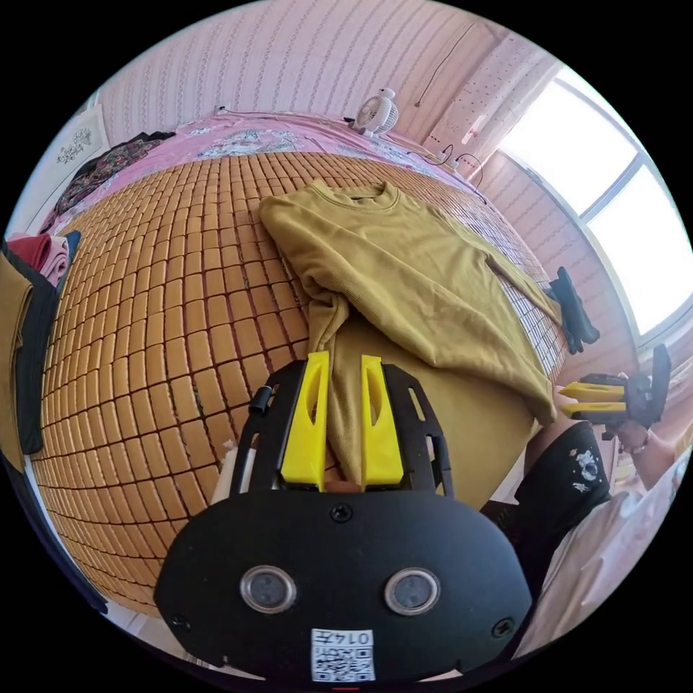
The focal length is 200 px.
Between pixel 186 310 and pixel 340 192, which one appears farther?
pixel 340 192

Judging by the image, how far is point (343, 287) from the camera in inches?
7.37

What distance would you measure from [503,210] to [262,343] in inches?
73.38

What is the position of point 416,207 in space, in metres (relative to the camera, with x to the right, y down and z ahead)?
(0.146, -0.320, 0.367)

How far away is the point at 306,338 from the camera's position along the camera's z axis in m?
0.19

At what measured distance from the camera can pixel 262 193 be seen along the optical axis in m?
0.26

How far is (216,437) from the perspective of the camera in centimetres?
13.4

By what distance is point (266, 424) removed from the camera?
0.244 ft

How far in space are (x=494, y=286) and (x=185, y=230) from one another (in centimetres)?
53.2

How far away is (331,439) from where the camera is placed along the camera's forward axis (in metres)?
0.16

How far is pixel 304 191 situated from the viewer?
0.26 m

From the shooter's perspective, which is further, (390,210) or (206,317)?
(390,210)

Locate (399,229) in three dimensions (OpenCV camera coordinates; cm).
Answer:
(8.6, -21.7, 31.2)

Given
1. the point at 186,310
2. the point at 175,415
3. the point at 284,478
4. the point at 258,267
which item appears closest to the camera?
the point at 284,478

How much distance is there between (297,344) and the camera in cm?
18.5

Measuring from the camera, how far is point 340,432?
162 millimetres

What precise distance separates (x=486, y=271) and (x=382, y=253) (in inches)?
10.29

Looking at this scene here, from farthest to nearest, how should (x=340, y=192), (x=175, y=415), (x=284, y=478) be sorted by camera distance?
1. (x=340, y=192)
2. (x=175, y=415)
3. (x=284, y=478)

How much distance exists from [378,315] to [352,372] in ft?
0.20

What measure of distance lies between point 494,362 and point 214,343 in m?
0.33

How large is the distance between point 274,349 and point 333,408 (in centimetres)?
7.5

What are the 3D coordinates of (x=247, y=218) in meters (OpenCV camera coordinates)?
(-0.145, -0.189, 0.226)

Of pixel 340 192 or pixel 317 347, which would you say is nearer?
pixel 317 347
